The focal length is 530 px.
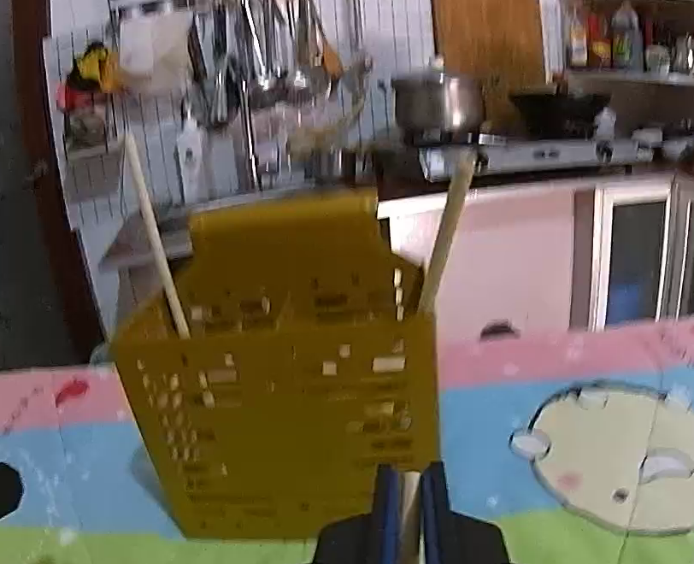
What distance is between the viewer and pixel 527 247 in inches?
52.15

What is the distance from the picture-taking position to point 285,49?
56.63 inches

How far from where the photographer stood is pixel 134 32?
1.210m

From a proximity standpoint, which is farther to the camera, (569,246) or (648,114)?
(648,114)

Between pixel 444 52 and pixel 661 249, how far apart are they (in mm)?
939

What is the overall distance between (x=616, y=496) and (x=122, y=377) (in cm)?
26.7

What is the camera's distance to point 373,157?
1.501m

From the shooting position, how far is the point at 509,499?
265 mm

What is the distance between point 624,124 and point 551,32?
0.477 metres

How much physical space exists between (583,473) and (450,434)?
0.301 ft

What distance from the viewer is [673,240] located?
1.371 metres

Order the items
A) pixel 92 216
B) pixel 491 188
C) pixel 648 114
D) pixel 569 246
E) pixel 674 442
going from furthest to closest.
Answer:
pixel 648 114 > pixel 92 216 > pixel 569 246 > pixel 491 188 > pixel 674 442

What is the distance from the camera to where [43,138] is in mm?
1356

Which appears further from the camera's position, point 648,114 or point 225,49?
point 648,114

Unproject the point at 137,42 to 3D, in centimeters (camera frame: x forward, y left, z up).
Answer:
(121.6, 56.4, 64.1)

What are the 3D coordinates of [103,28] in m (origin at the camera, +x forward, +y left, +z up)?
(1.306, 0.728, 0.756)

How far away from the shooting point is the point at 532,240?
4.335 ft

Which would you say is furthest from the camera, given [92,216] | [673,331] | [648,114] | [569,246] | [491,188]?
[648,114]

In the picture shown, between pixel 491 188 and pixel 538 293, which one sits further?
pixel 538 293

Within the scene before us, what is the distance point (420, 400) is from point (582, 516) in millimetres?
116

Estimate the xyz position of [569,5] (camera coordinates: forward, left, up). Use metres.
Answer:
(1.687, -0.806, 1.086)

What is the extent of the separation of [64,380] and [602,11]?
203.8cm

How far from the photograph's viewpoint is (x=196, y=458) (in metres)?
0.249
